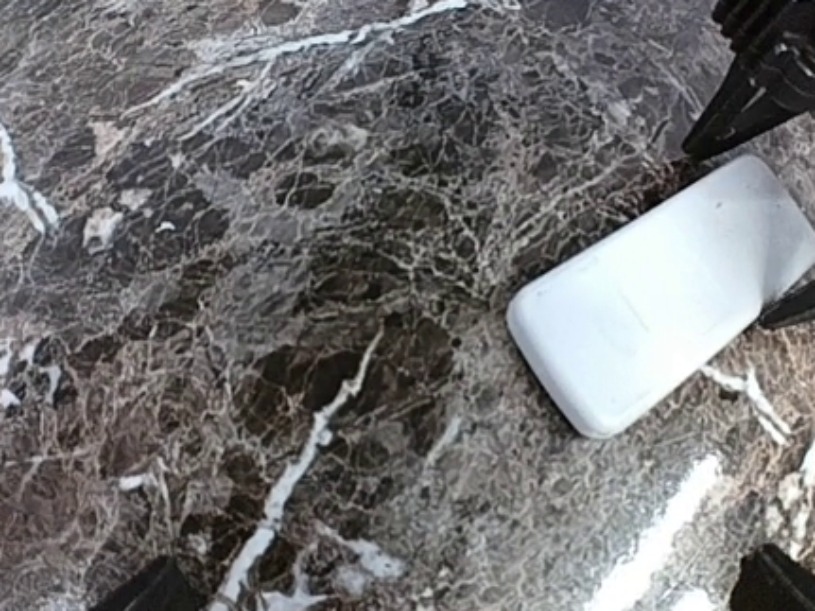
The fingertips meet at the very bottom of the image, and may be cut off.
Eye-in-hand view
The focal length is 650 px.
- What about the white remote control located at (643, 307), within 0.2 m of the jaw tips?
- Yes
